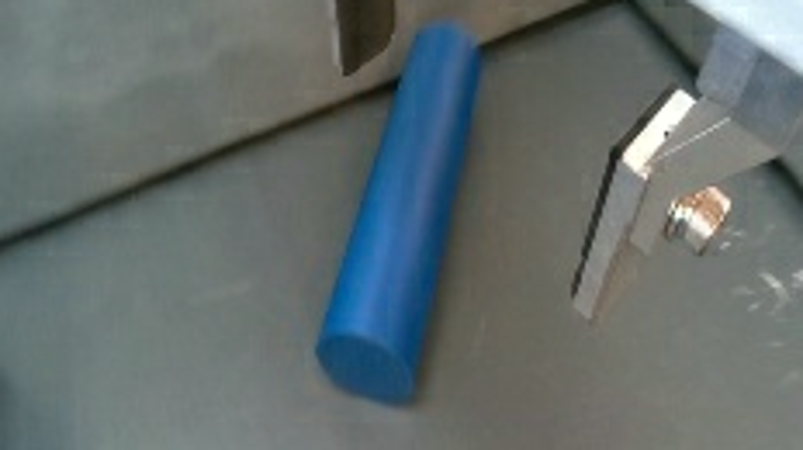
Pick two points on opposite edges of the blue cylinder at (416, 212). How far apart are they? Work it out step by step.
Real size ~ 3.6 cm
Edge pixels: (365, 202), (446, 219)
Apparent size = sqrt((446 - 365)**2 + (219 - 202)**2) = 83 px
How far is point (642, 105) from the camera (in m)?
0.312
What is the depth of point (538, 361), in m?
0.237
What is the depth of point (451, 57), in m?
0.276
